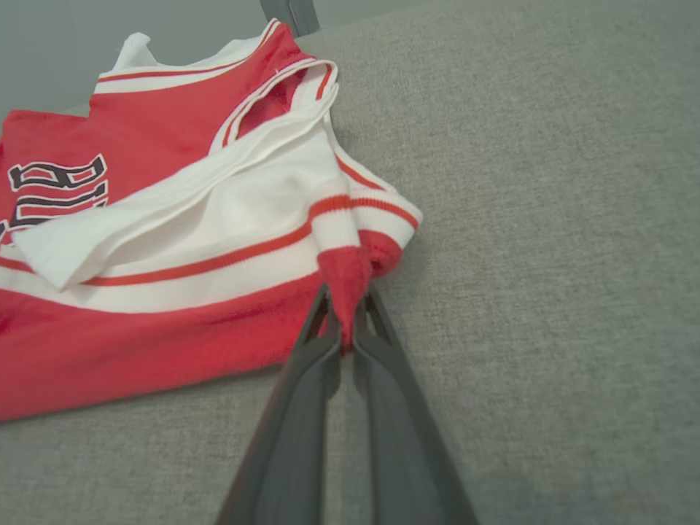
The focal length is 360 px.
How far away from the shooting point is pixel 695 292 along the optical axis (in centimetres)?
10.6

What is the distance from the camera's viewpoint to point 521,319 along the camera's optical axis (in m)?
0.11

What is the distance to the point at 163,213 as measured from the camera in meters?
0.12

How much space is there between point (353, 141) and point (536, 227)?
85mm

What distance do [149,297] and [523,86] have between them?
17.6 centimetres

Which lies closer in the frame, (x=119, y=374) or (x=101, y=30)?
(x=119, y=374)

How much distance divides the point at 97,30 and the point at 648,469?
730 millimetres

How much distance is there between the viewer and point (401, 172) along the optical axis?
15.0 cm

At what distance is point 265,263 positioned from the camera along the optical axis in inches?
4.36

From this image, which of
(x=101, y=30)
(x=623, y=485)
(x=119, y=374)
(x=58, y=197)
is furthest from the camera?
(x=101, y=30)

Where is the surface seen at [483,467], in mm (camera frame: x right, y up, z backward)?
(35, -53, -94)

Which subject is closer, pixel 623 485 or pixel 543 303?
pixel 623 485

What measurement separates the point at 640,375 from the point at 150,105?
0.866ft

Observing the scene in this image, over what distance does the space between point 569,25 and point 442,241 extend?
0.14 meters

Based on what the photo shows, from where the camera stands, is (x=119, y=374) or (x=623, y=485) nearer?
(x=623, y=485)

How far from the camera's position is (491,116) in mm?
157

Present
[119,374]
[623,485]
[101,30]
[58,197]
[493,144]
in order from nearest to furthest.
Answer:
[623,485], [119,374], [493,144], [58,197], [101,30]

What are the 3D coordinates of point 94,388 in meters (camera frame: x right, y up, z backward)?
(-0.082, -0.041, -0.110)

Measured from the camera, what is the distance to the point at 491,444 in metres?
0.10

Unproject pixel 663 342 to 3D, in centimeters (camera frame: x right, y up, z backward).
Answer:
(8.8, -2.2, -10.1)

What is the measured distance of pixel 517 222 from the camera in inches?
5.06

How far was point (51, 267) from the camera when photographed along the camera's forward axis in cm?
11.0

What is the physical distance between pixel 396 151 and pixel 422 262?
0.187 feet
